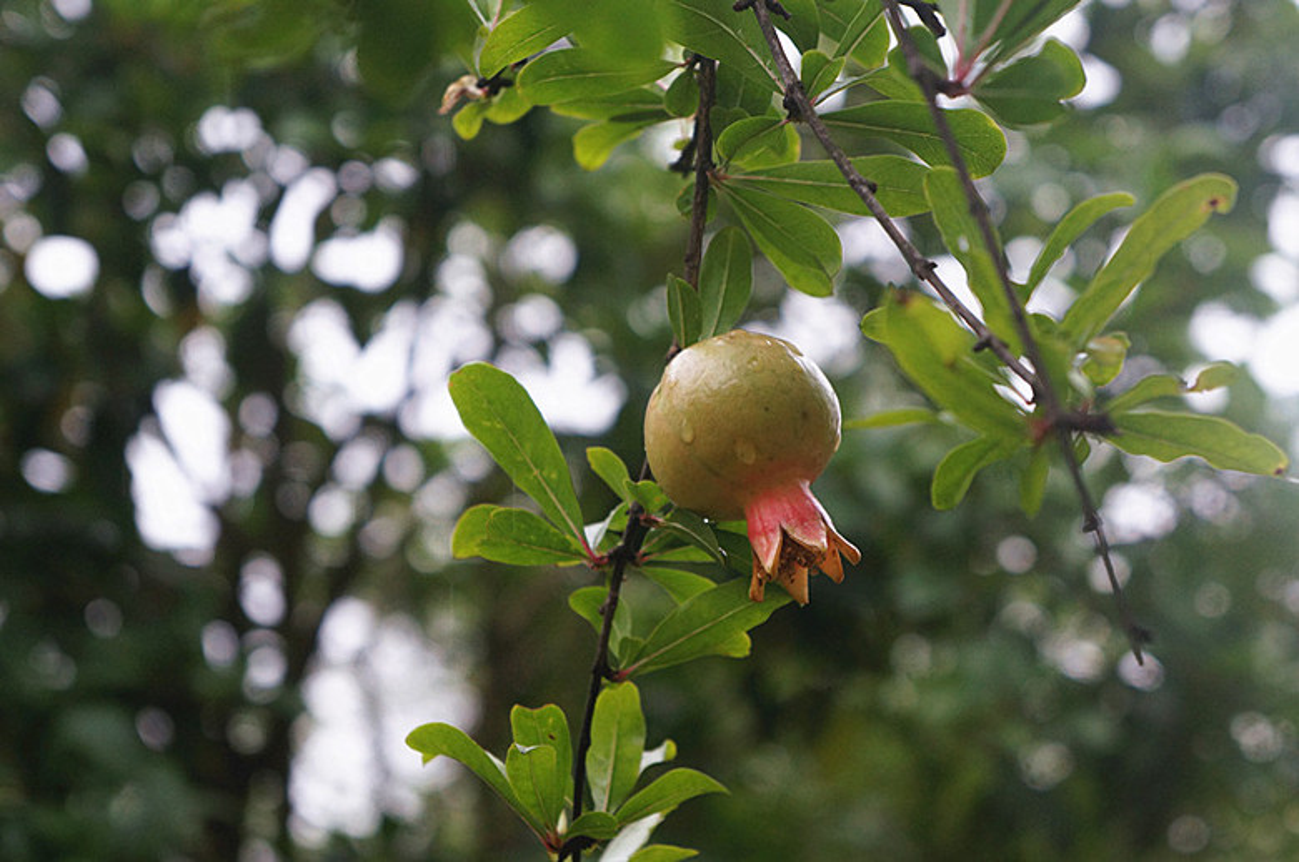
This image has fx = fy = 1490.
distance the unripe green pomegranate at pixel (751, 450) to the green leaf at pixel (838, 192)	8.5 cm.
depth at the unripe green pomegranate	34.3 cm.
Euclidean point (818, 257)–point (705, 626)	10.7 cm.
